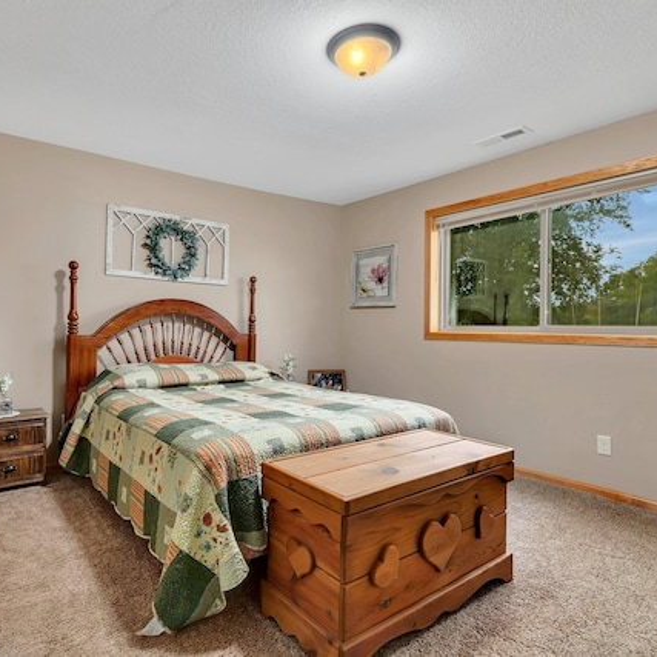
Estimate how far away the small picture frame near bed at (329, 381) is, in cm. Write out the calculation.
Opposite edges: (307, 379), (346, 379)
Real span ≈ 37.8 cm
Span in pixels = 346 − 307 = 39 px
Focal length ≈ 460 px
Distance = focal length × real span ÷ span in pixels = 460 × 37.8 ÷ 39 = 445.8 cm
